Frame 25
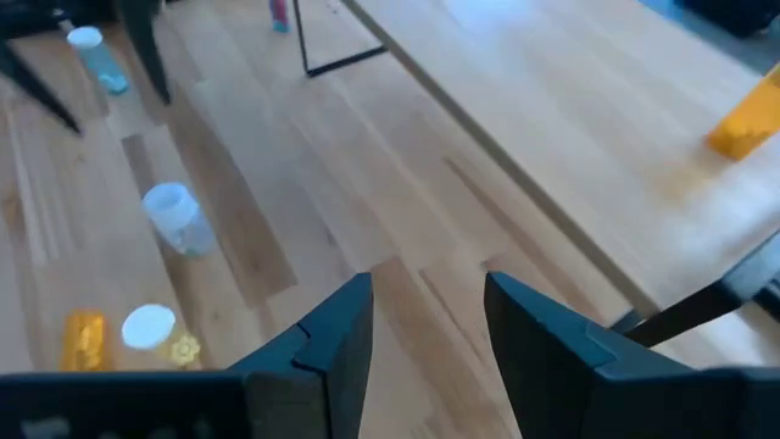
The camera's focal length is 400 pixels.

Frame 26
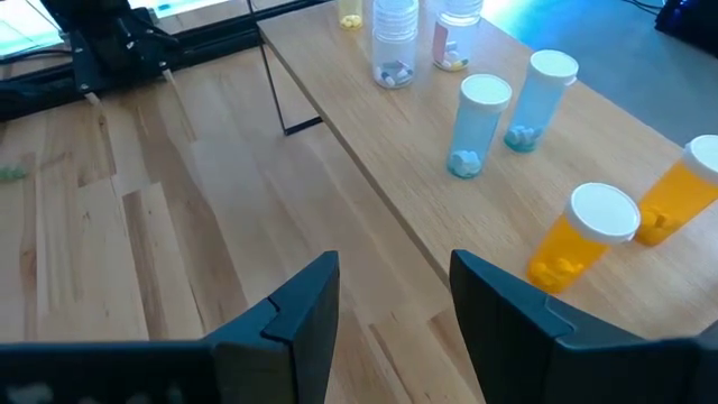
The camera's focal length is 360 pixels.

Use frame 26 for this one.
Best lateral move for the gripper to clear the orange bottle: left.
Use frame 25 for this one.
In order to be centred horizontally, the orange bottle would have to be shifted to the right.
